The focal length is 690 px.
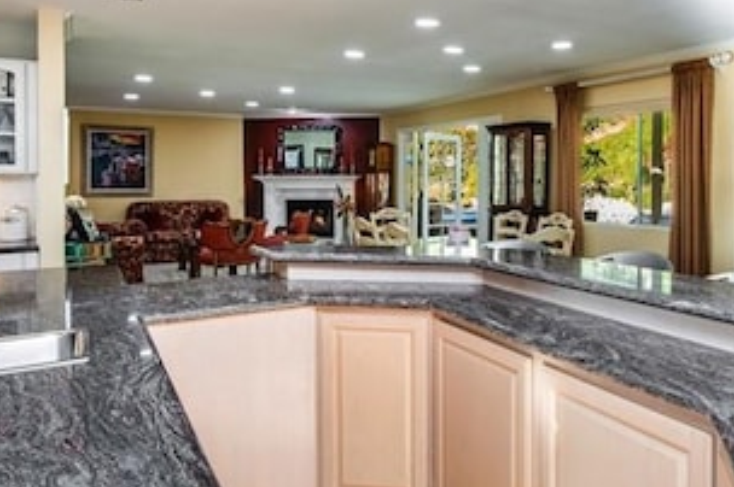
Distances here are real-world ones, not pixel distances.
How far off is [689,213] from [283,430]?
3.96 m

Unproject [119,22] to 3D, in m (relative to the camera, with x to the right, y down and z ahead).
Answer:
(-1.65, -1.54, 5.12)

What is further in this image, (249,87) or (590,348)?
(249,87)

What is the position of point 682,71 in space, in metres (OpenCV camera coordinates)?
(2.58, -1.42, 5.20)

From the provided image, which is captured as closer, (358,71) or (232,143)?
(358,71)

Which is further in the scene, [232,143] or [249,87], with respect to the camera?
[232,143]

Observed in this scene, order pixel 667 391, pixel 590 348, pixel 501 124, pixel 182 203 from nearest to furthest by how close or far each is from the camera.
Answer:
pixel 667 391 → pixel 590 348 → pixel 501 124 → pixel 182 203

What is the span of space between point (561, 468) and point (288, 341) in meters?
1.22

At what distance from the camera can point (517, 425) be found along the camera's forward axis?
84.1 inches

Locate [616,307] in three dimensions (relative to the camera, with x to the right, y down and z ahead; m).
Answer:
(0.85, 0.22, 2.23)

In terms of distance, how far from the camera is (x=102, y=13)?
483 centimetres

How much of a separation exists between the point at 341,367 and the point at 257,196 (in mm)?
9433

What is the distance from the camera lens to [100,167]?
11397 mm

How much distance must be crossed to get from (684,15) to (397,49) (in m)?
2.44

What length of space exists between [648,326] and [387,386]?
3.54ft

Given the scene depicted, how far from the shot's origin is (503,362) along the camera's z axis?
86.7 inches

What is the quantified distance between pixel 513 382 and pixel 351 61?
483 centimetres

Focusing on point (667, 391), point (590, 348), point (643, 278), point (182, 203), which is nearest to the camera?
point (667, 391)

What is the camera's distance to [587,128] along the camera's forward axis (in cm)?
666

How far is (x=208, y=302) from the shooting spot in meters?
2.80

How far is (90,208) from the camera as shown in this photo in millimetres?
11427

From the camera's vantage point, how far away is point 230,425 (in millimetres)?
2702

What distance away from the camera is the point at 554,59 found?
591 cm
